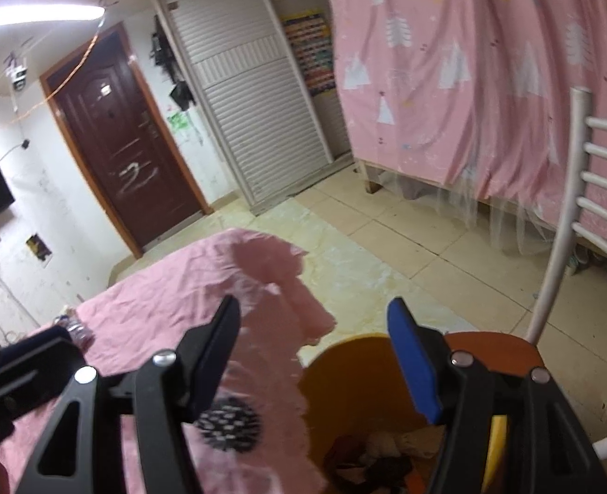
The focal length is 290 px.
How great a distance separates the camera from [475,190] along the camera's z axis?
3.270ft

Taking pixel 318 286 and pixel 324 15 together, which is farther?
pixel 324 15

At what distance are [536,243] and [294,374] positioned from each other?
104.6 centimetres

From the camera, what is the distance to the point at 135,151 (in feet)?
6.944

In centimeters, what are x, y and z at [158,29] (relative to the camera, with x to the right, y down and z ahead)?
(-101.3, -145.9, 134.6)

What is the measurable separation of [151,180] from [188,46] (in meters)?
1.258

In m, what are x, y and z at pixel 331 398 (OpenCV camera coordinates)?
(0.035, 0.193, 0.330)

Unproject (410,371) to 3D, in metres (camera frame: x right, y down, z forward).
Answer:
(0.034, 0.041, 0.083)

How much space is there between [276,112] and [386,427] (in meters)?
2.001

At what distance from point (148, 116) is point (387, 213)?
2101 mm

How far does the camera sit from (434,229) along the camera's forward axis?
1336mm

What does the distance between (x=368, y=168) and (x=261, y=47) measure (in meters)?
1.144

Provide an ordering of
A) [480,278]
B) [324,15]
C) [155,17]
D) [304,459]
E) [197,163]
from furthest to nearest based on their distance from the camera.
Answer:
[197,163] → [324,15] → [155,17] → [480,278] → [304,459]

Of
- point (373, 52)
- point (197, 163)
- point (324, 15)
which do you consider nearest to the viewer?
point (373, 52)

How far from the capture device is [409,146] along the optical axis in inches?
49.17

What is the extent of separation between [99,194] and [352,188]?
7.126 feet

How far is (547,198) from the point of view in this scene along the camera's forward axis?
2.328 ft

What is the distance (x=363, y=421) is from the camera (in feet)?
1.200

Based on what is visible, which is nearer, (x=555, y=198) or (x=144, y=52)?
(x=555, y=198)

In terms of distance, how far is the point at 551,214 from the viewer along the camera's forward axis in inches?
27.43

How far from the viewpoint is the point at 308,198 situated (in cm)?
209.2

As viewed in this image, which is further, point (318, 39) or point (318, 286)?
point (318, 39)

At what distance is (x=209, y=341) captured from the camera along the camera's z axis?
0.086 m
